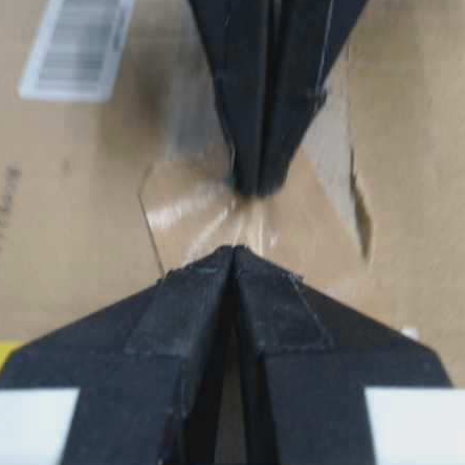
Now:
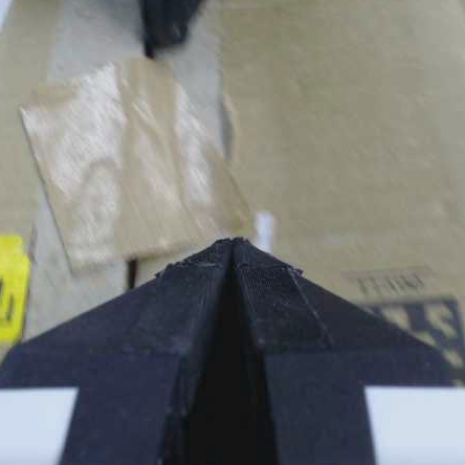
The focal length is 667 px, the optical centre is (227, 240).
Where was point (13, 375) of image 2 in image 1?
on the gripper
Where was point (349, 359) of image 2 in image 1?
on the gripper
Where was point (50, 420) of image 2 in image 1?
on the gripper
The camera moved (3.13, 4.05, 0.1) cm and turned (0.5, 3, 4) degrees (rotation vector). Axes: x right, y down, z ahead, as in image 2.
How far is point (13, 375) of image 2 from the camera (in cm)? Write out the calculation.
Same point in image 1: it moves with the camera, so can't triangulate
Estimated depth: about 7.1 cm
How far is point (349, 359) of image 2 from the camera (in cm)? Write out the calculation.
Same point in image 1: it moves with the camera, so can't triangulate
Estimated depth: about 7.4 cm
